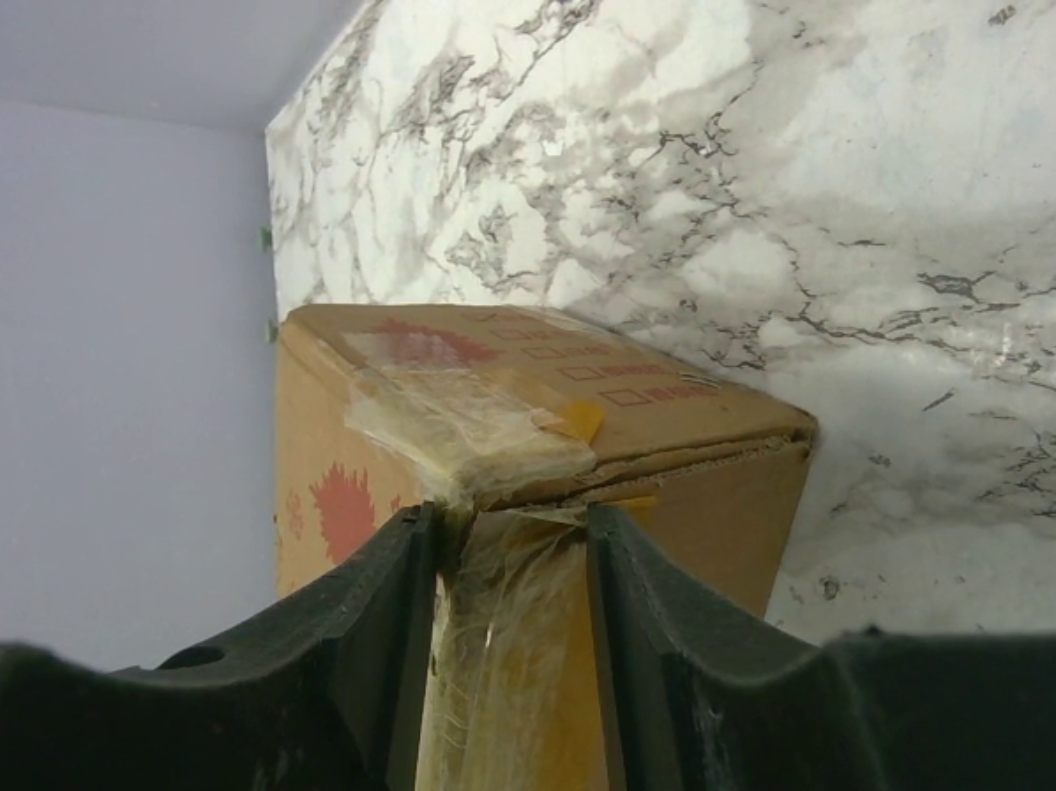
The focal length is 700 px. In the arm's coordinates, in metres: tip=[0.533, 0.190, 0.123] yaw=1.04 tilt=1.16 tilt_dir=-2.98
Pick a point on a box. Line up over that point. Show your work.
Box: pixel (511, 415)
Going straight down, the gripper lands at: (749, 484)
Gap right in the picture ≈ -0.010 m
Gap up in the picture ≈ 0.022 m
Picture right, in the arm's axes = (cos(yaw), sin(yaw)) = (cos(1.04), sin(1.04)) = (0.506, 0.862)
Picture up, in the arm's axes = (-sin(yaw), cos(yaw)) = (-0.862, 0.506)
Move = gap right * picture right + gap up * picture up = -0.010 * (0.506, 0.862) + 0.022 * (-0.862, 0.506) = (-0.024, 0.003) m
Goal = tip + move = (0.533, 0.190) + (-0.024, 0.003) = (0.509, 0.193) m
Distance to move = sqrt((-0.024)^2 + 0.003^2) = 0.024 m
Lined up before the move (within 0.02 m)? 0.024 >= 0.02, so no
